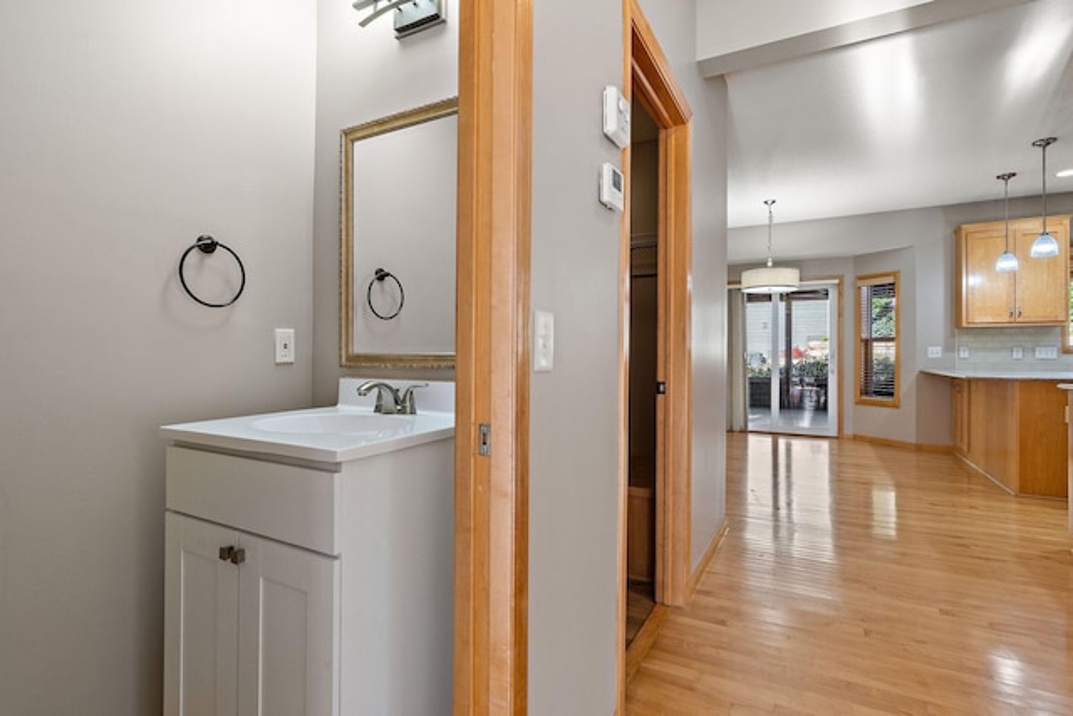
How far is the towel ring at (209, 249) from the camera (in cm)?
169.5
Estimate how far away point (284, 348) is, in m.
1.96
